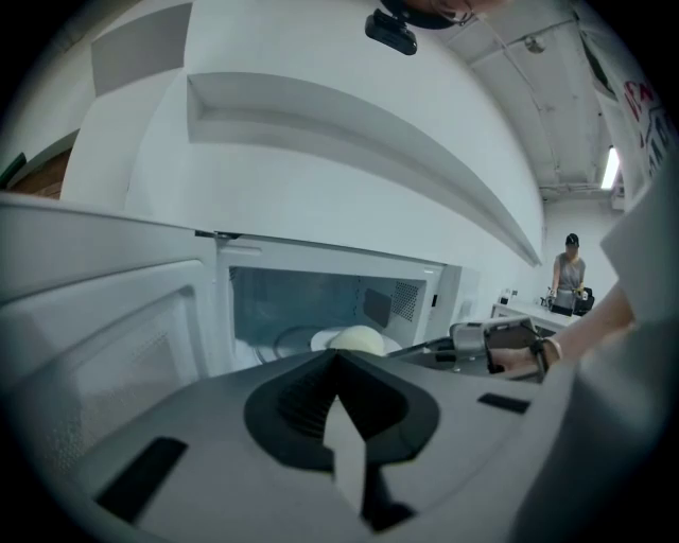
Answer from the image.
the spot at (433, 313) camera depth (millimeters) ... 262
the spot at (309, 213) z distance from camera (millimeters) ... 487
pixel of the food ... (359, 339)
